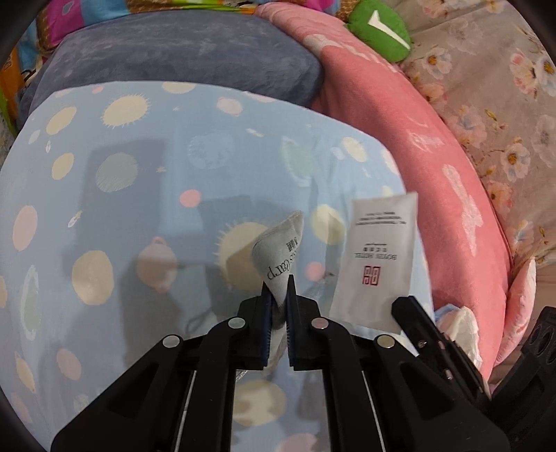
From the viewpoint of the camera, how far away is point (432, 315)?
264 mm

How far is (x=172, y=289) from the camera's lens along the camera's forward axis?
0.150 meters

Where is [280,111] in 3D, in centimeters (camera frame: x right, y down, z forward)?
(0.3, -16.3, 27.4)

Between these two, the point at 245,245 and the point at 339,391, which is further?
the point at 245,245

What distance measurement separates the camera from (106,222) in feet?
0.469

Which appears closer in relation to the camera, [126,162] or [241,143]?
[126,162]

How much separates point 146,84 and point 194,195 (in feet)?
0.662

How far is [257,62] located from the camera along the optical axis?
0.375 m

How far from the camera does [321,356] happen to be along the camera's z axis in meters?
0.066

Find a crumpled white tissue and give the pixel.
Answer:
[462, 331]

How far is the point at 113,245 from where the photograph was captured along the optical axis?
0.141 meters

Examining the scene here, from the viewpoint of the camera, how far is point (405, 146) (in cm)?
36.9

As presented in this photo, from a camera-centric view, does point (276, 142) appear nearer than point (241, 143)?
No

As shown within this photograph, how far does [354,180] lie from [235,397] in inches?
11.53

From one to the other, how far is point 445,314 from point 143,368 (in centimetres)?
48.2

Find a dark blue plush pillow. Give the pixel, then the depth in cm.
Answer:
(174, 56), 26.4 cm

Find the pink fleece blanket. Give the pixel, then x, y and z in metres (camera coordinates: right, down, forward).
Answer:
(400, 122), at (0.266, -0.226, 0.372)

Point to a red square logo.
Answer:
(371, 276)

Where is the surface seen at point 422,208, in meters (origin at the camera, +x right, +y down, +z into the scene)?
(0.305, -0.036, 0.375)

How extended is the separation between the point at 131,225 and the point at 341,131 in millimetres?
325

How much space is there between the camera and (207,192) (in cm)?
19.1
